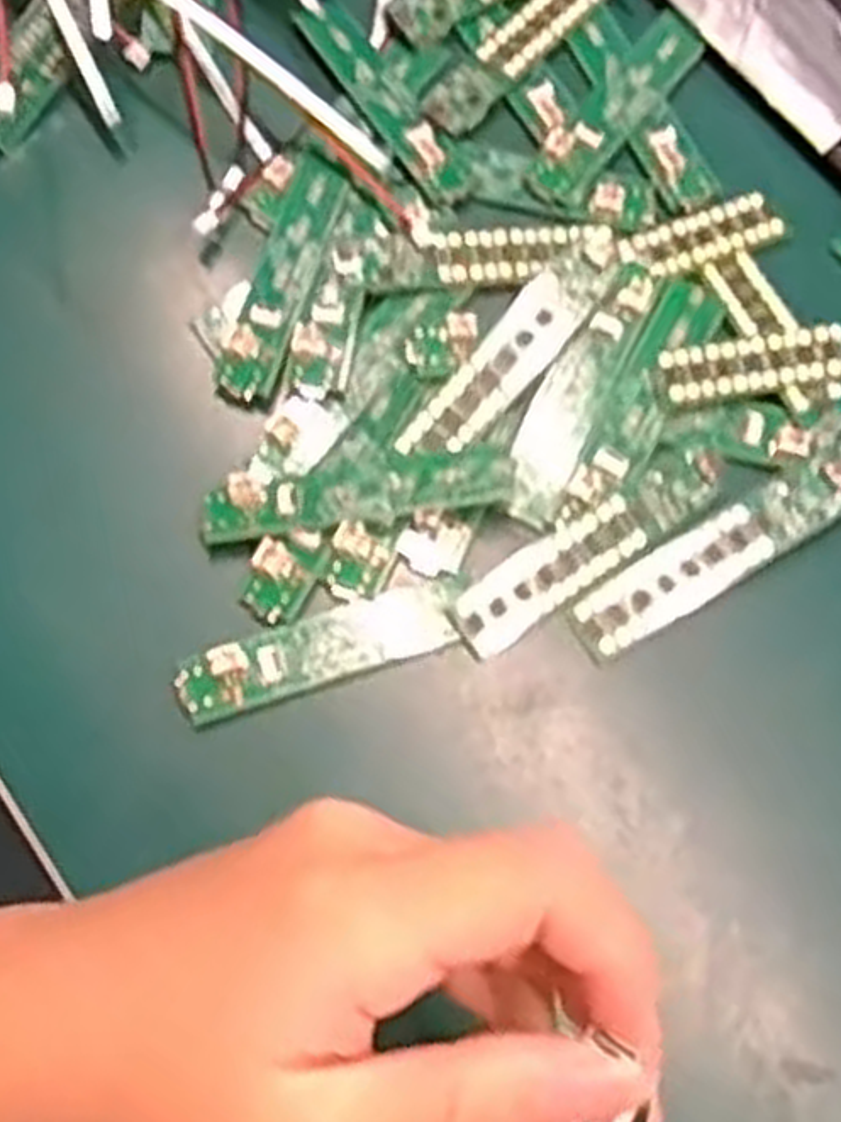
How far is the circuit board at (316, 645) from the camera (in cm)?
33.9
